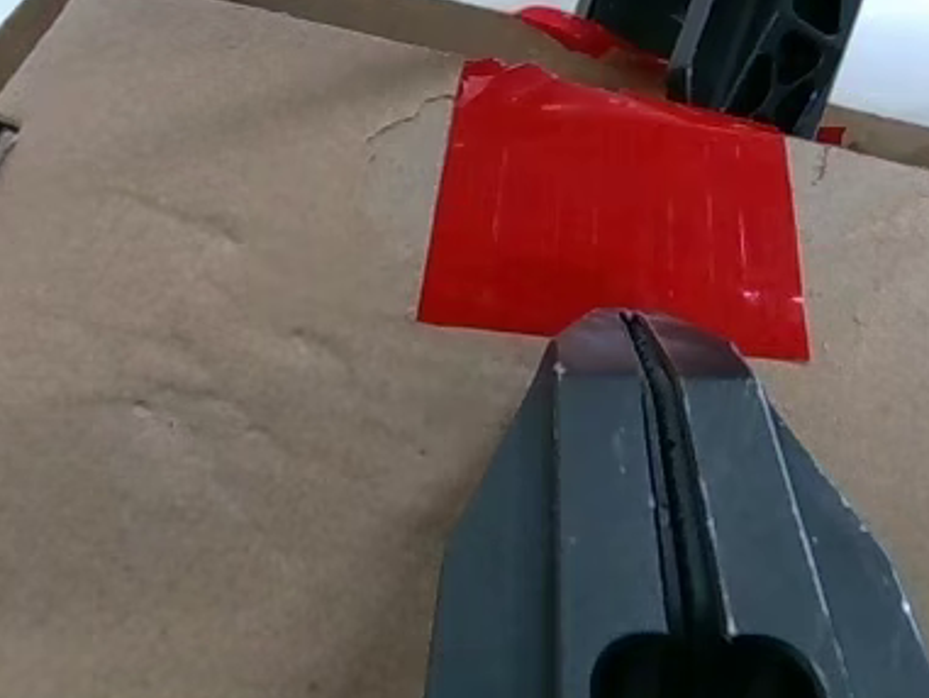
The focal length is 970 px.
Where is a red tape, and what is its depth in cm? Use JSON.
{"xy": [610, 211], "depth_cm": 12.5}
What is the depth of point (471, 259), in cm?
11.8
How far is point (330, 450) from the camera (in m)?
0.100
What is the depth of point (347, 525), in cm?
9.5
